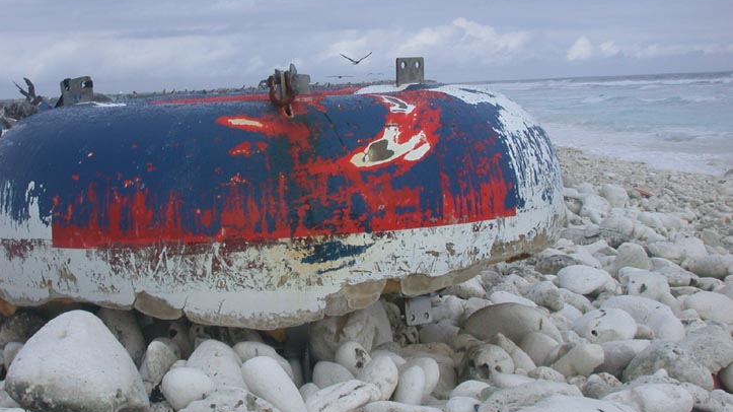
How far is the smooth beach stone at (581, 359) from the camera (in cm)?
449.2
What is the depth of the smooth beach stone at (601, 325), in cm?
512.1
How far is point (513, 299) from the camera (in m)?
5.828
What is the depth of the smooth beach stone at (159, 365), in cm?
414.8
